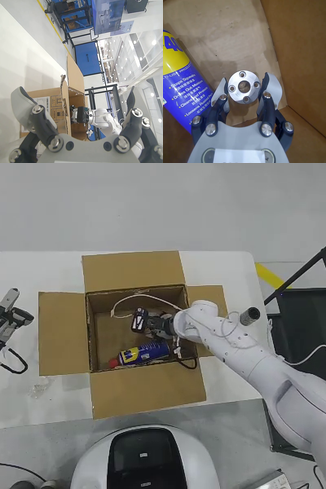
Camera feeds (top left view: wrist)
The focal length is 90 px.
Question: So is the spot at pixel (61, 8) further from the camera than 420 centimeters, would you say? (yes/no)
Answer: No

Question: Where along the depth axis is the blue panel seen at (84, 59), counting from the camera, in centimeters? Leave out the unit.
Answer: 377

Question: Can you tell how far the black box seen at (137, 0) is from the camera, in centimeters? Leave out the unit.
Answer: 258

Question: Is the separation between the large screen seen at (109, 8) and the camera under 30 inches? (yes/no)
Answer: No

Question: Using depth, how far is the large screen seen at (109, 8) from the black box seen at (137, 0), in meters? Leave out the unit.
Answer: 1.43

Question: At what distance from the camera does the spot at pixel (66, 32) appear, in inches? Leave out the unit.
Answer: 117

